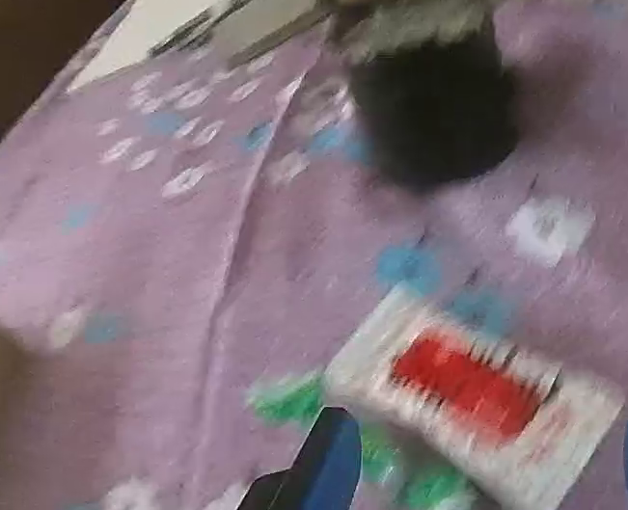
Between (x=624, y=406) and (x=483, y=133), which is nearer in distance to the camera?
(x=624, y=406)

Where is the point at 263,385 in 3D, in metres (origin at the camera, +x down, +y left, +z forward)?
(0.042, 0.018, 0.194)

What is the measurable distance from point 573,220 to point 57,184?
345mm

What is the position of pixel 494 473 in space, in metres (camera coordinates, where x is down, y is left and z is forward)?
(0.055, -0.042, 0.135)

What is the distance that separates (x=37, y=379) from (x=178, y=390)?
0.102 metres

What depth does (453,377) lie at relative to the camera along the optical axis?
0.510 ft

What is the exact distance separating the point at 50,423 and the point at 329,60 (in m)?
0.230

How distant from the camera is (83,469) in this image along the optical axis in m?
0.213

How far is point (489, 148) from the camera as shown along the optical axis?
0.647 feet

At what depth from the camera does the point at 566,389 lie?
5.51 inches

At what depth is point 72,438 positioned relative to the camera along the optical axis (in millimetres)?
226

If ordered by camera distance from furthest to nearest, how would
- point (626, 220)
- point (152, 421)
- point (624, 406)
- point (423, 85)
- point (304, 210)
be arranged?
point (304, 210), point (152, 421), point (423, 85), point (626, 220), point (624, 406)

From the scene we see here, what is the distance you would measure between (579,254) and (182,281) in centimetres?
15.8

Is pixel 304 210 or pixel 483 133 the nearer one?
pixel 483 133

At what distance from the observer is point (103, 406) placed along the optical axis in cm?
22.7

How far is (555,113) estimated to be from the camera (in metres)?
0.202

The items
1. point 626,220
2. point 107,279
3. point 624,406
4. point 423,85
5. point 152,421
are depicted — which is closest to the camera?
point 624,406

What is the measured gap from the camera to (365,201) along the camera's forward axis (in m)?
0.222

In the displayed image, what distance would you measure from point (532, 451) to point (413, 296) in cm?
6.8

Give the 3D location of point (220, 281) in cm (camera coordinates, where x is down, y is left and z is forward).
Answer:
(1.0, 3.7, 23.4)

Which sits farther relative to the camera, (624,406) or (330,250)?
(330,250)

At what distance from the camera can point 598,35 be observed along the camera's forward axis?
200 millimetres

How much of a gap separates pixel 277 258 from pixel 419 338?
0.241ft
